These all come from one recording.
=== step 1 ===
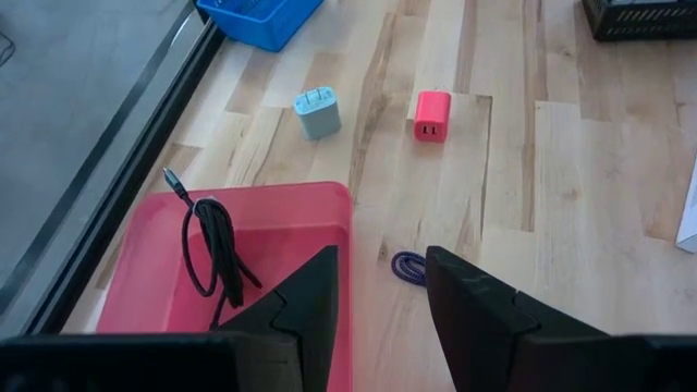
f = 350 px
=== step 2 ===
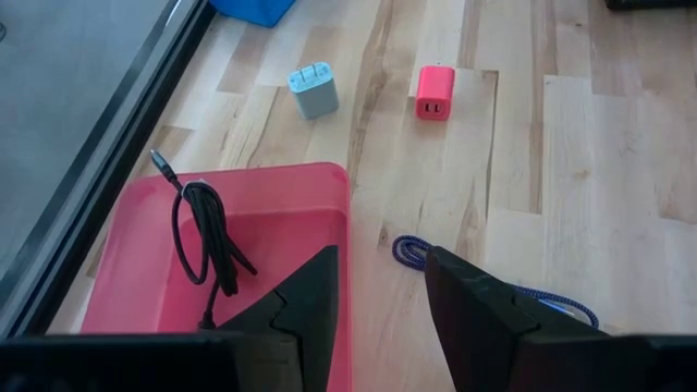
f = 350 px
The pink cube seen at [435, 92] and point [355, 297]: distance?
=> 20cm.
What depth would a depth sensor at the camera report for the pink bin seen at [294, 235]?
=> 31cm.
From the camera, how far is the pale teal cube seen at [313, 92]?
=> 34cm.
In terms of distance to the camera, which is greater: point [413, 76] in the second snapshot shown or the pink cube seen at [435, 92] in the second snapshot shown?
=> Point [413, 76] in the second snapshot shown.
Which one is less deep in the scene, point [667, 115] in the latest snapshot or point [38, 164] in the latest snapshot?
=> Point [667, 115] in the latest snapshot.
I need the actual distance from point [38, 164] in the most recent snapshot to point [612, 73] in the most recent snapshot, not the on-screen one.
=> 207cm.
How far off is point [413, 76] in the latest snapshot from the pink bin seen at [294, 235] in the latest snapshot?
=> 21cm.
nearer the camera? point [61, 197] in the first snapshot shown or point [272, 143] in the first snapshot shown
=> Point [272, 143] in the first snapshot shown.
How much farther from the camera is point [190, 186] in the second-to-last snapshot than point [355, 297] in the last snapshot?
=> 9cm.
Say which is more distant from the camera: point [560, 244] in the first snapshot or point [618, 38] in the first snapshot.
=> Point [618, 38] in the first snapshot.
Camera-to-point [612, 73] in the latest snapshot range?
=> 34cm.
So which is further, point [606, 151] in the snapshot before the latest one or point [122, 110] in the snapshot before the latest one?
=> Point [122, 110] in the snapshot before the latest one.
